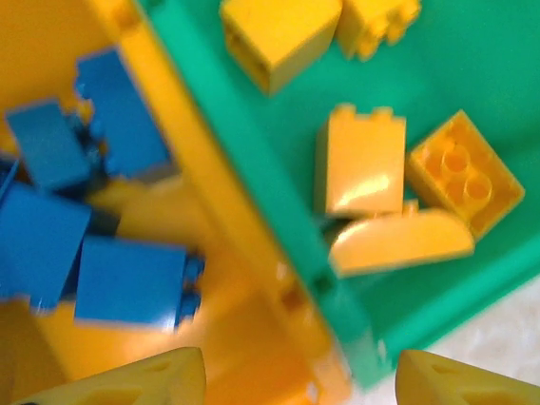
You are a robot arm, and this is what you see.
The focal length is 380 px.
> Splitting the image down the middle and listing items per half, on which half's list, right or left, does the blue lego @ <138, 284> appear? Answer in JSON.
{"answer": "left"}
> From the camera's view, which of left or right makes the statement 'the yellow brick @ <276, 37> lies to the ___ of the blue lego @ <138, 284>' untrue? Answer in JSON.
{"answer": "left"}
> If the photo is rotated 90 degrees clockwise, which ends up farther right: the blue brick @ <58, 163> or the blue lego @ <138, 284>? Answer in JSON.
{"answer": "the blue brick"}
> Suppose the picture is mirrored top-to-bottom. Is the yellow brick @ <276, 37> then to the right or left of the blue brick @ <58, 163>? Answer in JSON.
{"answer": "right"}
